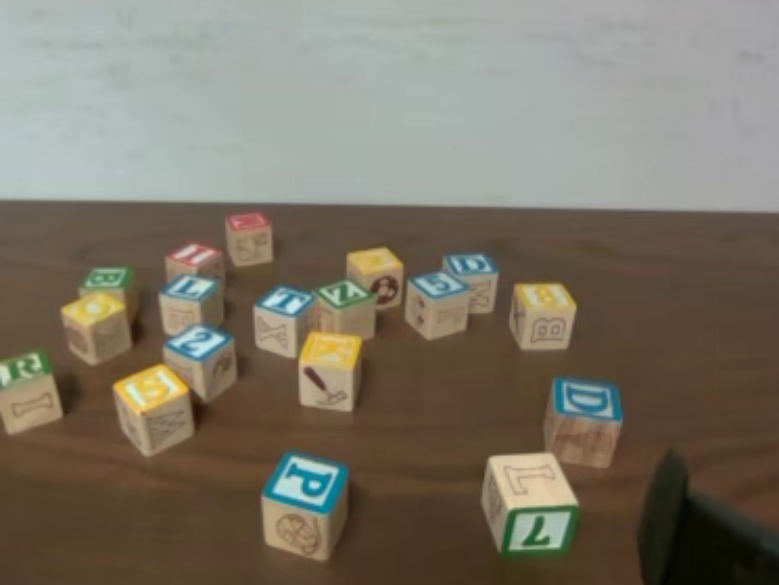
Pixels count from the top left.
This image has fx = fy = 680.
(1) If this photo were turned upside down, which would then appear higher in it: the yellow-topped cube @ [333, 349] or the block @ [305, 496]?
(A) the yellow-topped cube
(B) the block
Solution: (B)
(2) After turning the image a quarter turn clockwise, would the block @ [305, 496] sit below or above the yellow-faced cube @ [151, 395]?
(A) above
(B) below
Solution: (B)
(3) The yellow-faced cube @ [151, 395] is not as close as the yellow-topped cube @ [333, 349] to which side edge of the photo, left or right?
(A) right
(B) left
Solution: (A)
